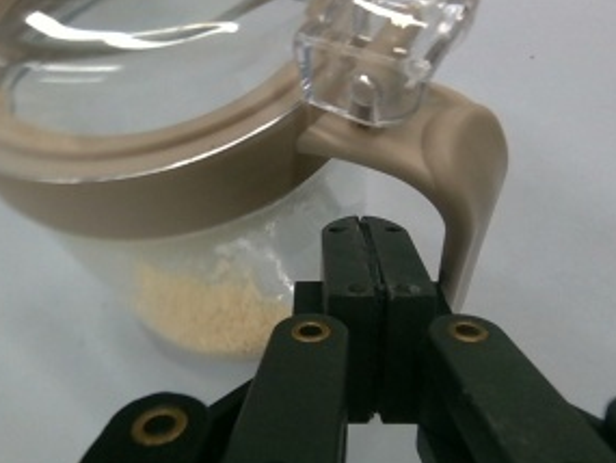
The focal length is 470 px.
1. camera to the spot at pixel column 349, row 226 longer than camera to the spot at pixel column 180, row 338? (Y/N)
N
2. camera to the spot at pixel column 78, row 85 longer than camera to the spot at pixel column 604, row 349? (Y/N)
Y
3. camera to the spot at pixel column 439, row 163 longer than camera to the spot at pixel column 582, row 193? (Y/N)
N
